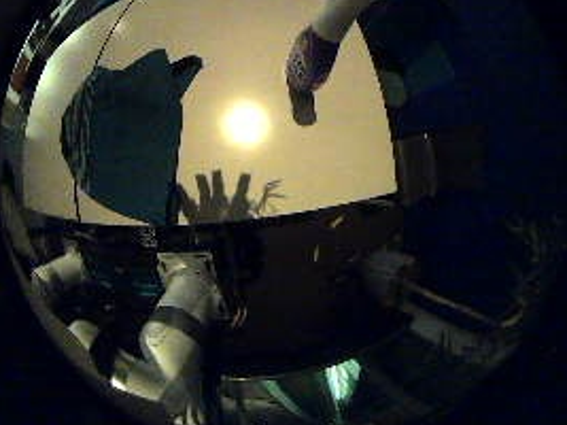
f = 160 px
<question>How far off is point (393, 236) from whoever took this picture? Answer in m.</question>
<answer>about 1.660 m</answer>
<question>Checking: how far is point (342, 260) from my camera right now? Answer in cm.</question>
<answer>about 154.0 cm</answer>
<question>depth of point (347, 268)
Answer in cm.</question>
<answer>about 157.2 cm</answer>
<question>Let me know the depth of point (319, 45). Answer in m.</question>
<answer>about 0.135 m</answer>
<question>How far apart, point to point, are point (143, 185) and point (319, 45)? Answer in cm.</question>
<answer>about 35.5 cm</answer>
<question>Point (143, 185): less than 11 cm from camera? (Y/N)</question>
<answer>N</answer>
